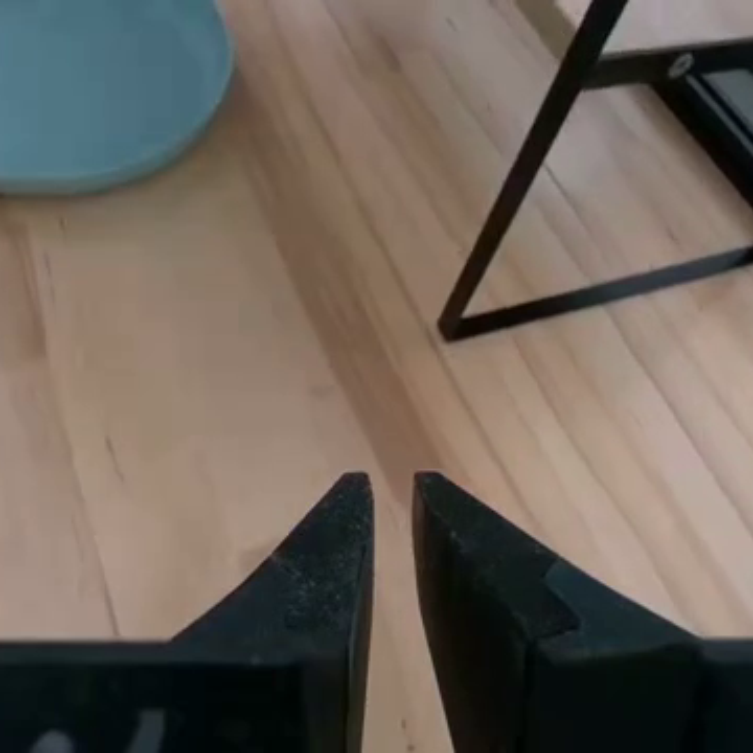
Q1. how much to nudge the hand left or right for the light blue plate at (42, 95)
Report lengths in cm.
A1. 15.8 to the left

Q2. Which vertical way does the arm shift, in its camera's picture, to aim straight at the light blue plate?
A2. up

Q3. What's the approach distance from the fingertips to the light blue plate (cm)?
A3. 27.3

